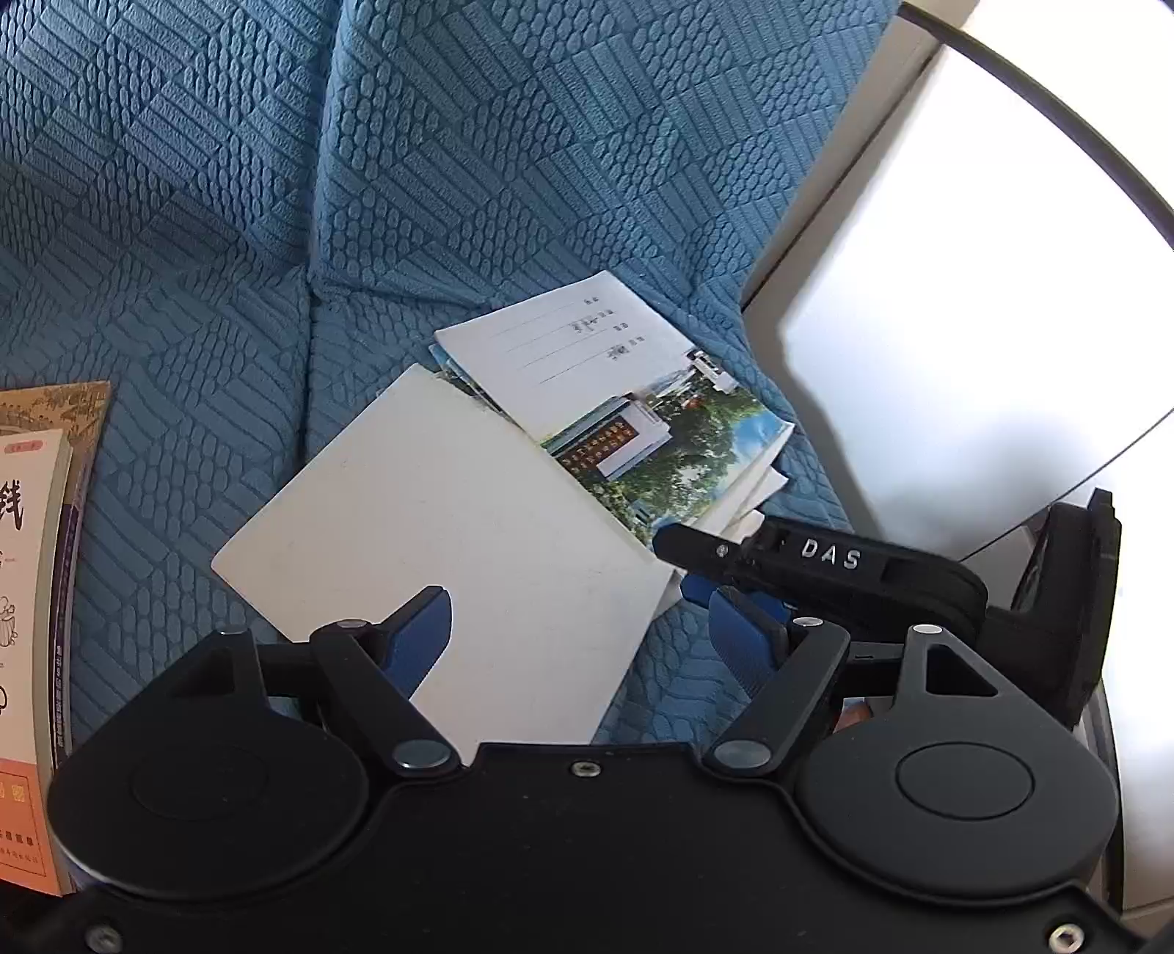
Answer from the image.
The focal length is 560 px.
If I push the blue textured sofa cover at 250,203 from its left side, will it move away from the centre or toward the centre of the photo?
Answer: toward the centre
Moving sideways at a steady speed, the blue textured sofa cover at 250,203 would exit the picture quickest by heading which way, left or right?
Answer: left
